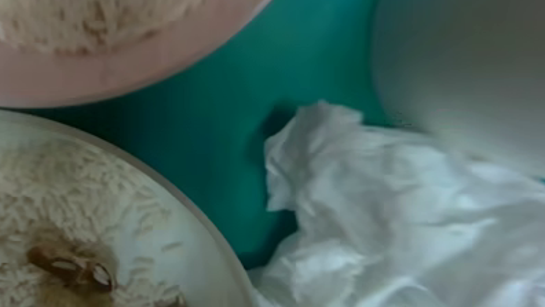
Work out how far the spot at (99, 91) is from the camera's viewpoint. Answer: Estimated at 7.8 centimetres.
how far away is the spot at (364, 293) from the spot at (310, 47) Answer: ~7.0 centimetres
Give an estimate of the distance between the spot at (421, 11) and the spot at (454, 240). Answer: I get 5.5 centimetres.
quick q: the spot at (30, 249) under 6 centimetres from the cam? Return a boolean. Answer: false
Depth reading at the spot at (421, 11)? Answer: The spot at (421, 11) sits about 11.6 centimetres away.
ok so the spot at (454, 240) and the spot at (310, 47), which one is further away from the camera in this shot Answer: the spot at (310, 47)
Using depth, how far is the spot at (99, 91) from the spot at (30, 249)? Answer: My estimate is 6.8 centimetres.
